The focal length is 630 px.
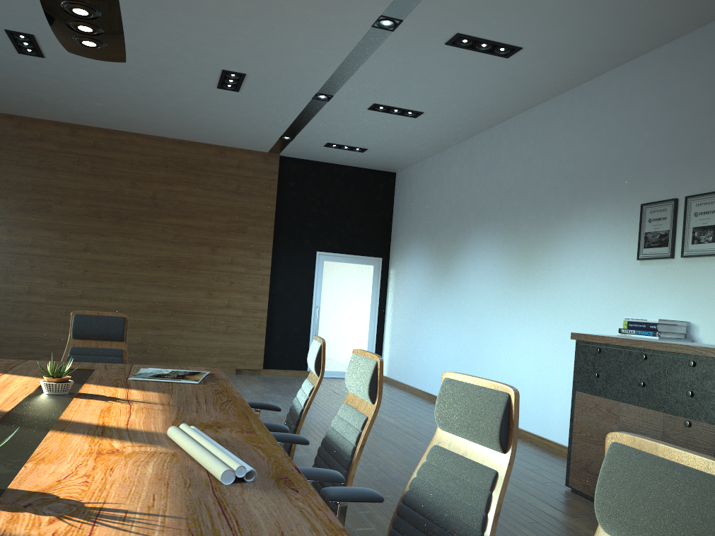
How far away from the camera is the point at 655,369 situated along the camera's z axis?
4.12 m

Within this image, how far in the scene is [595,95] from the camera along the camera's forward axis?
243 inches

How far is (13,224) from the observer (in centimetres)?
932

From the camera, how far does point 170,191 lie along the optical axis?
10.0m

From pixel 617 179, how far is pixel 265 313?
20.6 feet

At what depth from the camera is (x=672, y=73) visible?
5268 millimetres

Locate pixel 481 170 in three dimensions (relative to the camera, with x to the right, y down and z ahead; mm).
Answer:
(1621, -1270, 8270)

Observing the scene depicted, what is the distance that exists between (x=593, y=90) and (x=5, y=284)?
8.34m

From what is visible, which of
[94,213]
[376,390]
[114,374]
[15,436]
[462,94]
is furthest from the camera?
[94,213]

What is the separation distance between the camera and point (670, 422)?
3.96 m

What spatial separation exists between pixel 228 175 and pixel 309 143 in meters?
1.53

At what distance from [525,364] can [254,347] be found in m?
4.99

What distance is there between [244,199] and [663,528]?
973 cm

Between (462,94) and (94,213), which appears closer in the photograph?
(462,94)

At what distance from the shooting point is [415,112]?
772 centimetres

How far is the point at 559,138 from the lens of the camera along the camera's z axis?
6693mm

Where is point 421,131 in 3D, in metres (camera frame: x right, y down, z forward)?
(0.86, -1.84, 8.55)

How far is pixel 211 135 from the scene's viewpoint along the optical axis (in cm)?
968

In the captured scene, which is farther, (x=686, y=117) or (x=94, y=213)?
(x=94, y=213)

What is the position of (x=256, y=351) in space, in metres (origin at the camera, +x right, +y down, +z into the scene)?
(-1.68, 1.38, 10.35)

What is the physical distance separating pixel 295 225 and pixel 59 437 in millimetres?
8694

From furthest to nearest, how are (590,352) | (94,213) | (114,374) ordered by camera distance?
1. (94,213)
2. (590,352)
3. (114,374)

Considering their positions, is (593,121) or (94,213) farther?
(94,213)
